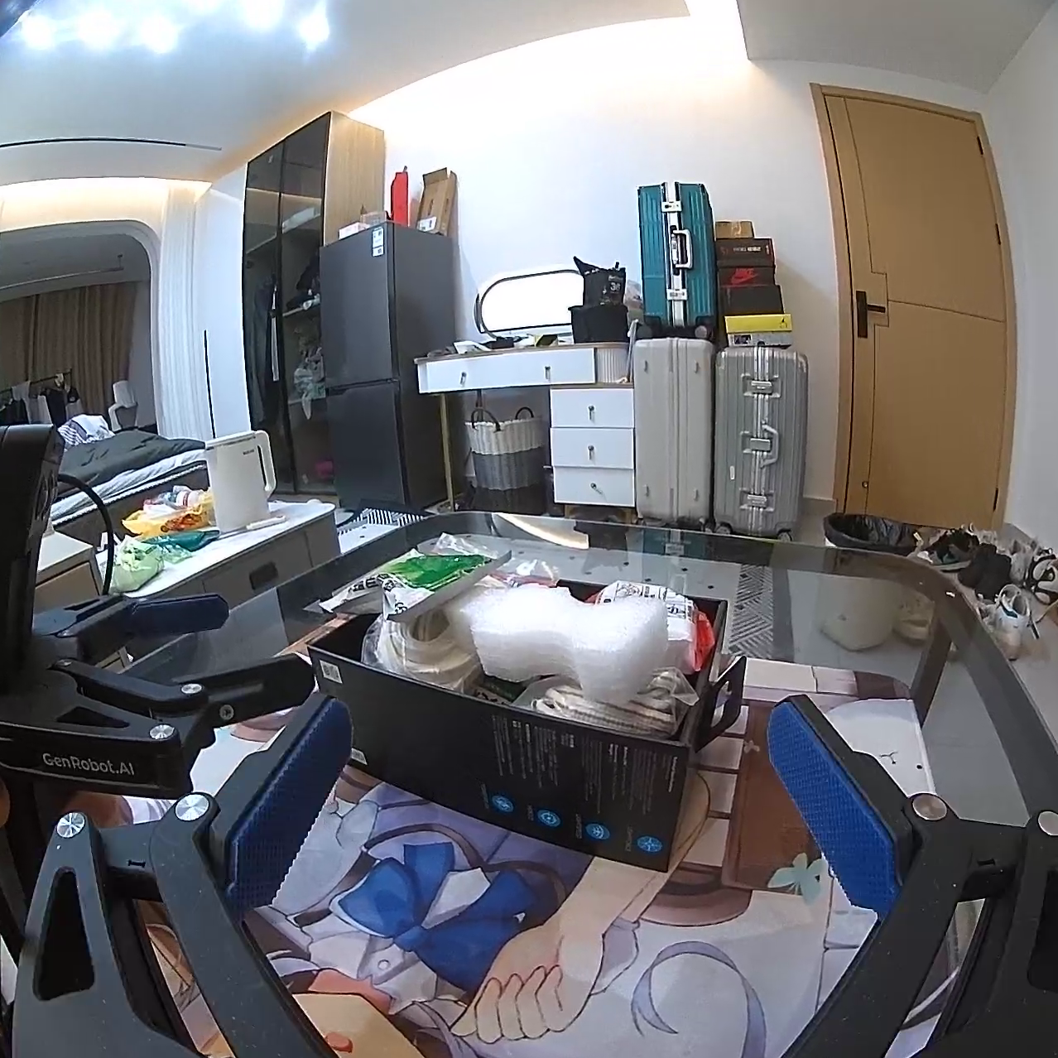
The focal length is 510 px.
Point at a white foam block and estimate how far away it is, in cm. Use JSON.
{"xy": [525, 633], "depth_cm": 18.5}
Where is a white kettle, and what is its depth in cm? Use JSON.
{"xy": [239, 461], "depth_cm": 100.8}
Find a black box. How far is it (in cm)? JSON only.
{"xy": [593, 790], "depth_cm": 17.2}
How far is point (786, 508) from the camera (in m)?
1.75
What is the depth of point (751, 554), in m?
0.56
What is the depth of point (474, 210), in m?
2.21
